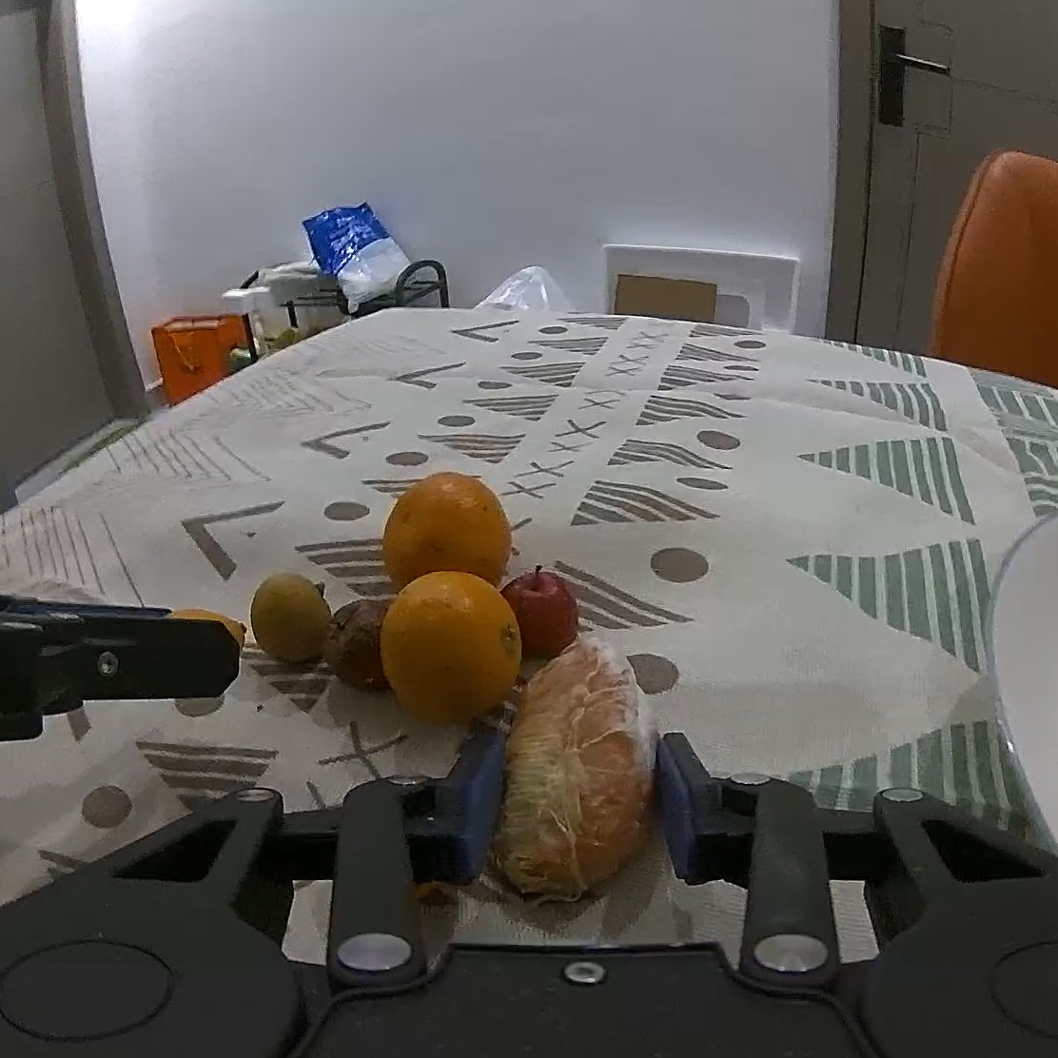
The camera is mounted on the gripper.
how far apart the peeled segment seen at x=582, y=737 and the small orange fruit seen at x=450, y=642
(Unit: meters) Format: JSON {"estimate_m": 0.049}
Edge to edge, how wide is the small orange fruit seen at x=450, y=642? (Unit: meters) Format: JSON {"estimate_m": 0.036}
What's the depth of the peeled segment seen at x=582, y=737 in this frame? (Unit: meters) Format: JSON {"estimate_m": 0.139}
